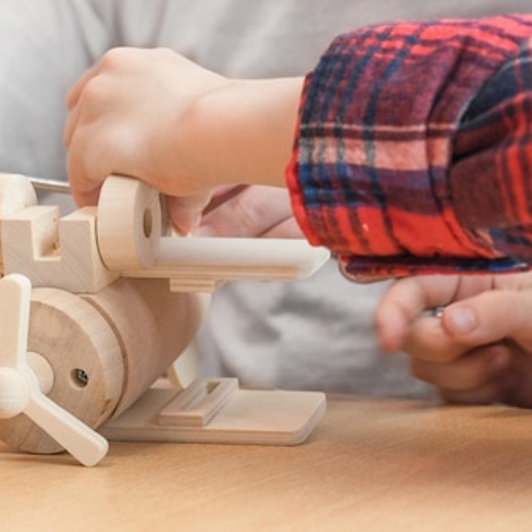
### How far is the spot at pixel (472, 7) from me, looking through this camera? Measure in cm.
Somewhere near 96.4 cm.

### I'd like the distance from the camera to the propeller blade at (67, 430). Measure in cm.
About 77.1 cm from the camera.

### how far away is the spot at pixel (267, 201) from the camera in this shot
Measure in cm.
92.9 cm or so.

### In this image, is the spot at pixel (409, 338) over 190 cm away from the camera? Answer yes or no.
no

